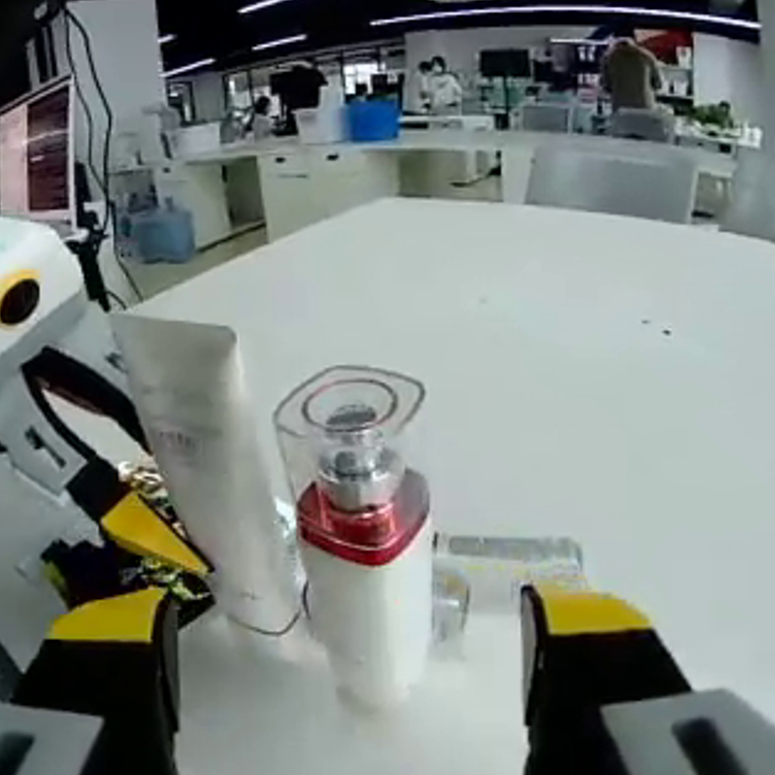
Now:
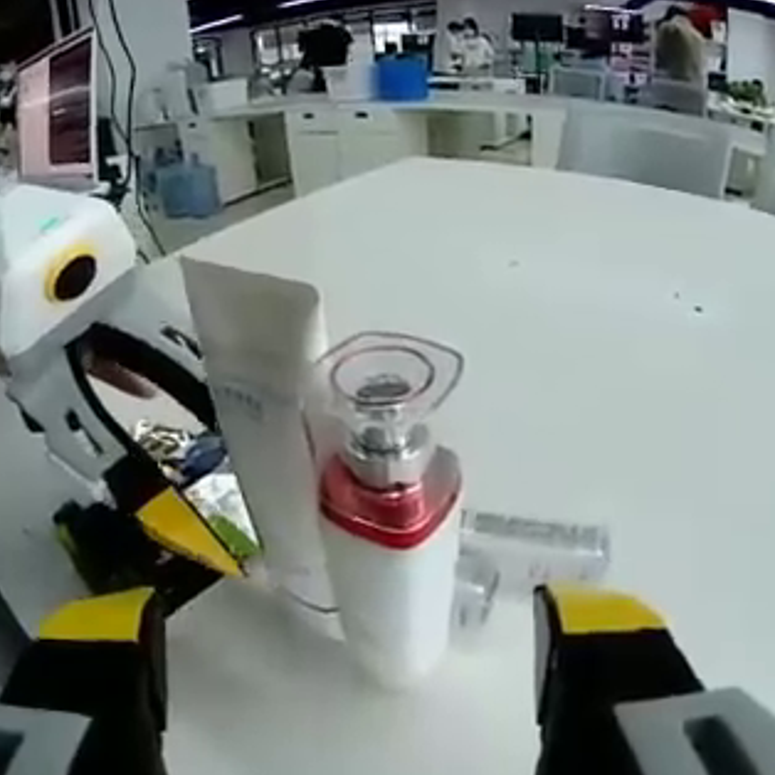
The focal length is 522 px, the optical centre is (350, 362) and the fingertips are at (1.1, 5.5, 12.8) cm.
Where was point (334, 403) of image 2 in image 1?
[305, 432]
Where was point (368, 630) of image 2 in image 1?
[346, 647]
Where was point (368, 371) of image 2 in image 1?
[338, 401]
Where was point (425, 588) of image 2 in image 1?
[401, 604]
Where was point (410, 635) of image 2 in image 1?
[389, 650]
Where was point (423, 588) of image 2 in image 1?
[399, 604]
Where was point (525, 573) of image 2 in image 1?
[503, 583]
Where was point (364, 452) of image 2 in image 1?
[336, 476]
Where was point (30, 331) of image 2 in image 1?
out of view
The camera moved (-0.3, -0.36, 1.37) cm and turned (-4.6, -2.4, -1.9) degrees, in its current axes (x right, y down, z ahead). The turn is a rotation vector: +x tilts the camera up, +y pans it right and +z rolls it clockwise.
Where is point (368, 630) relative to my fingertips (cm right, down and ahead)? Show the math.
Same point in image 1: (346, 647)
Lens distortion: too large to triangulate
Depth ≈ 17.8 cm
Right of the camera ≈ 0.7 cm
Down from the camera ≈ 10.1 cm
Offset = (right, down, depth) − fingertips = (0.7, 10.1, 17.8) − (1.1, 5.5, 12.8) = (-0.4, 4.6, 5.0) cm
Between the fingers? no
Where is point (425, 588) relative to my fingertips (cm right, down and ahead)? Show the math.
Same point in image 1: (401, 604)
Lens distortion: significant, but it mostly cancels in the depth
Without the rotation = (401, 604) rotated by (4.6, 2.4, 1.9) degrees = (414, 558)
Disparity in y = 558 − 588 = -30 px
Pixels from centre = 558 − 362 = 196 px
Depth = (focal length × move down − pixels from centre × move ahead) ÷ disparity = (522 × (-0.36) − 196 × 1.37) ÷ (-30) = (-187.92 − 268.52) ÷ (-30) = -456.44 ÷ (-30) = 15.2 cm
Right of the camera ≈ 2.4 cm
Down from the camera ≈ 7.1 cm
Offset = (right, down, depth) − fingertips = (2.4, 7.1, 15.2) − (1.1, 5.5, 12.8) = (1.3, 1.6, 2.4) cm
Between the fingers? no
